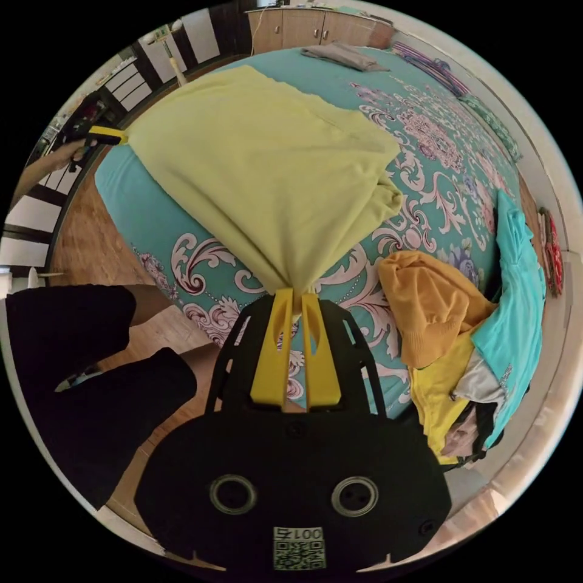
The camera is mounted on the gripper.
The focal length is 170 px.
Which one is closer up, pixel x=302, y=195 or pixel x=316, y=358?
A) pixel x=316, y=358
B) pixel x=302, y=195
A
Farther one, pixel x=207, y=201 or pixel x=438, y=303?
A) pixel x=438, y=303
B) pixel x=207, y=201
B
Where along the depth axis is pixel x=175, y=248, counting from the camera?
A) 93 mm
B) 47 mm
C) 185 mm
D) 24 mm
C
